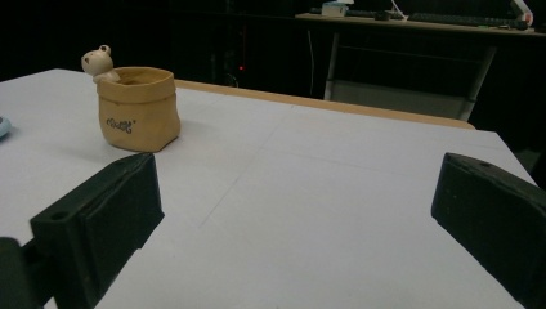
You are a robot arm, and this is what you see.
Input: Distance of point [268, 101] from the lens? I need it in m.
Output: 0.465 m
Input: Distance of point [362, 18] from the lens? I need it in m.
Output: 1.185 m
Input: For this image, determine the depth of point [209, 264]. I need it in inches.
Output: 7.3 in
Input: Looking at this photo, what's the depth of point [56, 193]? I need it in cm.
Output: 24.2 cm
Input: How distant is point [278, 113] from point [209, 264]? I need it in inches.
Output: 10.7 in
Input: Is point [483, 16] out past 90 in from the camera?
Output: no
